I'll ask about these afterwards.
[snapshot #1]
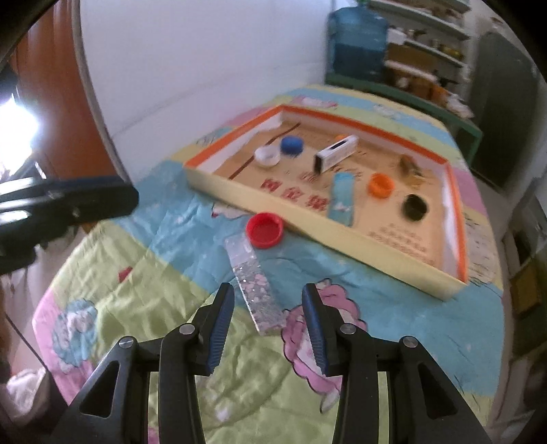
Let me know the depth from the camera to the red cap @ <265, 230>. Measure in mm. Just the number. 182
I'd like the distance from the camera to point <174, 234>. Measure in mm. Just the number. 191
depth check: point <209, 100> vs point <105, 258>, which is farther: point <209, 100>
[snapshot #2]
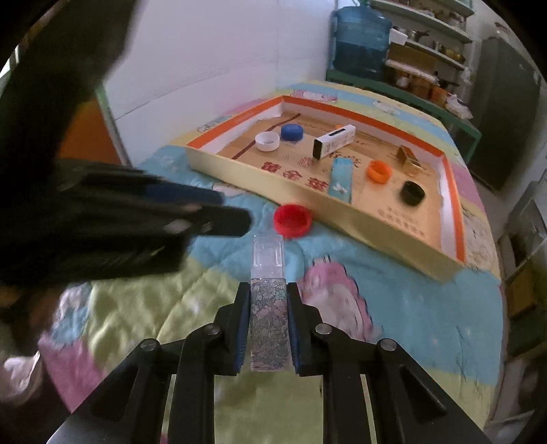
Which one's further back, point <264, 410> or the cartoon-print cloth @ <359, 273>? cartoon-print cloth @ <359, 273>
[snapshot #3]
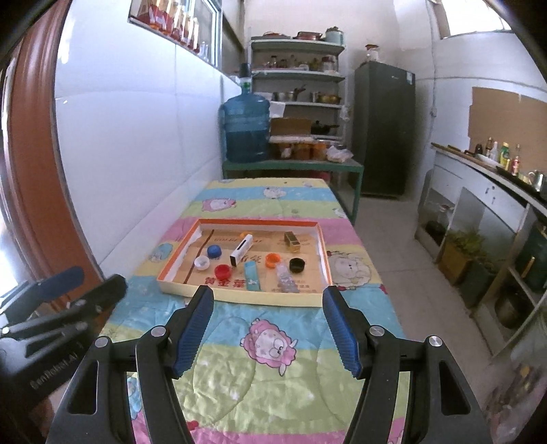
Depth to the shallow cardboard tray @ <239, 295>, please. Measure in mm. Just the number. 316
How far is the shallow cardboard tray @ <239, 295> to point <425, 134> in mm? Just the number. 2426
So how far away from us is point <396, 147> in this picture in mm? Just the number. 1784
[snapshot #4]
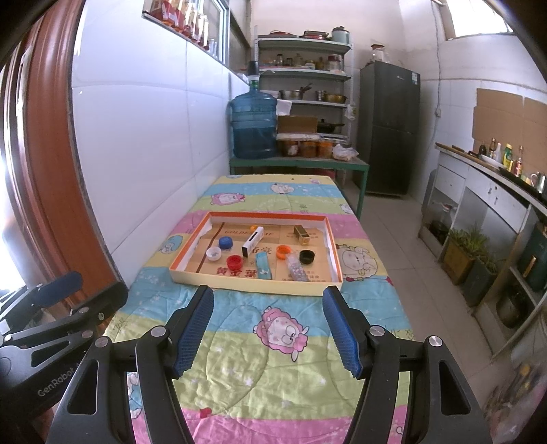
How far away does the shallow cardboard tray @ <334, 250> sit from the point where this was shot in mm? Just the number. 395
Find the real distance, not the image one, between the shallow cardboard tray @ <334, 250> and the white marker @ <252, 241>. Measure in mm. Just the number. 163
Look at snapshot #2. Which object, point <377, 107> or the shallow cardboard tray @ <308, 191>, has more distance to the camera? point <377, 107>
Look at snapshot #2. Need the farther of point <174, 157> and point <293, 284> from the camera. point <174, 157>
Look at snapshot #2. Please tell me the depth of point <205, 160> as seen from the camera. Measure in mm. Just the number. 199
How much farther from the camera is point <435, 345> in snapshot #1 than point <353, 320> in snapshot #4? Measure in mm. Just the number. 30
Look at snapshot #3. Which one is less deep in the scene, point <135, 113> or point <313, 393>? point <313, 393>
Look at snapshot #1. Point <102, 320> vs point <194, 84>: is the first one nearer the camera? yes
